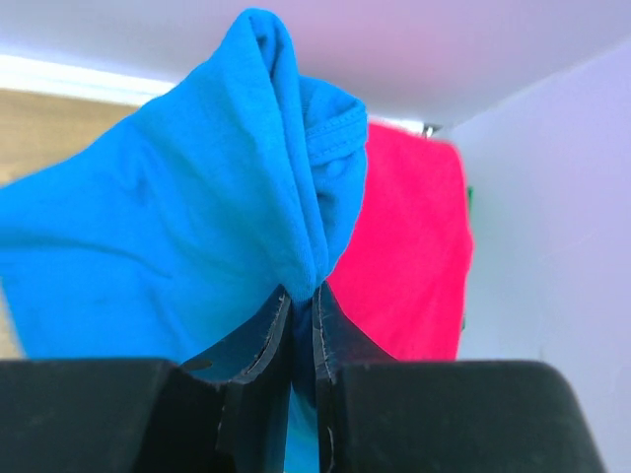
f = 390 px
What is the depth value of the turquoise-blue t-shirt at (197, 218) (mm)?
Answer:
172 mm.
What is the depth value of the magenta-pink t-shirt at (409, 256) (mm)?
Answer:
323 mm.
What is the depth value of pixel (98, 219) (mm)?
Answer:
193 mm.
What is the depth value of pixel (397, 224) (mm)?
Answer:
317 mm.
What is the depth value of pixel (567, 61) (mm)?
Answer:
318 mm.
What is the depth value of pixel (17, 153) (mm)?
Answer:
257 mm.
